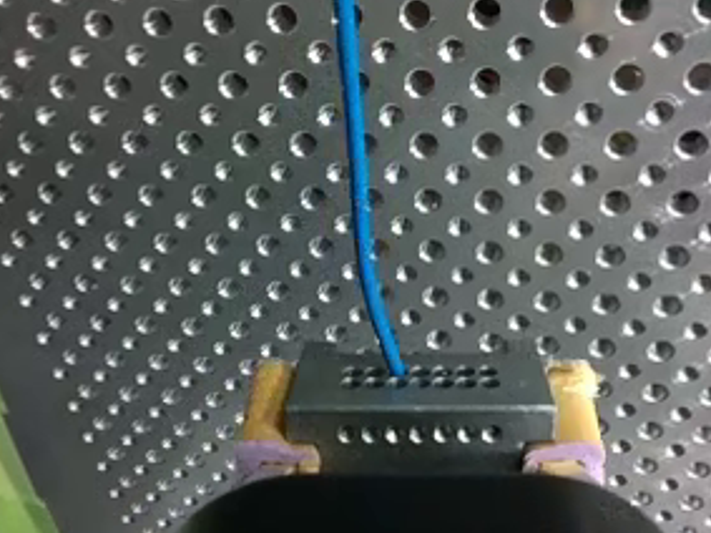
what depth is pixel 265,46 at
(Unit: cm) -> ~23.4 cm
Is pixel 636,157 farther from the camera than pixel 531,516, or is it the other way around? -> pixel 636,157
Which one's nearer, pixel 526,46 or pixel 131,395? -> pixel 526,46
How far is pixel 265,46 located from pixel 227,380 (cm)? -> ~14.7 cm
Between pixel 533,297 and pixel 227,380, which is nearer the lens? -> pixel 533,297
